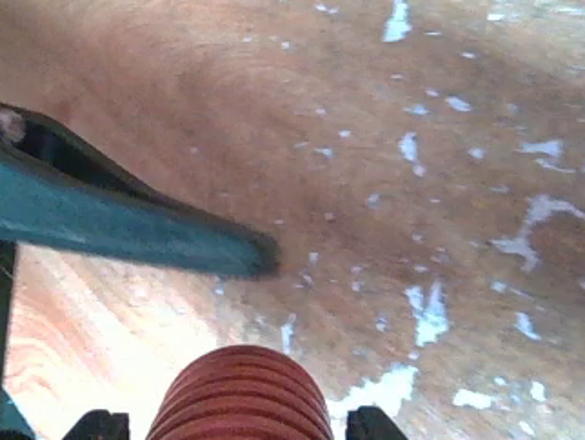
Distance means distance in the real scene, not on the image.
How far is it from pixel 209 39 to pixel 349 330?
0.483ft

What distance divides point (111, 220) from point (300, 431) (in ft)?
0.131

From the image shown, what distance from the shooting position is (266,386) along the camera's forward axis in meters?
0.101

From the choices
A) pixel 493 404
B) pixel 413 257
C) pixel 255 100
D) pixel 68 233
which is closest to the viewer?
pixel 68 233

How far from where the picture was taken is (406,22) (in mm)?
270

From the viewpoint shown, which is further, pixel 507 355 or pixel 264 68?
pixel 264 68

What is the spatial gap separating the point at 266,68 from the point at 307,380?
204 millimetres

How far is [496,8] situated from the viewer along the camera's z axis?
10.04 inches

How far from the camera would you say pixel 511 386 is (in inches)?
8.72

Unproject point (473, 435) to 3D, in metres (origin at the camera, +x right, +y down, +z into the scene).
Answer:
(0.055, 0.066, 0.223)

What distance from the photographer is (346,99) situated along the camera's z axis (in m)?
0.274

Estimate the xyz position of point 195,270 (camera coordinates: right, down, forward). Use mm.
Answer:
(-15, 7, 104)

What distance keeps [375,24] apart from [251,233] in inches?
7.33

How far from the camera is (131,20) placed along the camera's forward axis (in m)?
0.341

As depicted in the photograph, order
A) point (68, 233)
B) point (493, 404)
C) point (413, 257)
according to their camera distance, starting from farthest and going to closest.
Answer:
point (413, 257) → point (493, 404) → point (68, 233)

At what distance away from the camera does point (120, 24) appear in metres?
0.344

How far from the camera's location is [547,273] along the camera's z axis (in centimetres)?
22.5

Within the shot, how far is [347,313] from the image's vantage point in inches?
9.90

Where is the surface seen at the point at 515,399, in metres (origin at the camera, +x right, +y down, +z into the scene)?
(0.067, 0.054, 0.220)

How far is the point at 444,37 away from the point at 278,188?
3.27 inches

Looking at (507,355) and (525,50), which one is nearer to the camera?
(507,355)

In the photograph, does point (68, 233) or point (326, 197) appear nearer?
point (68, 233)

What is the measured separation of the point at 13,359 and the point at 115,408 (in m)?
0.068
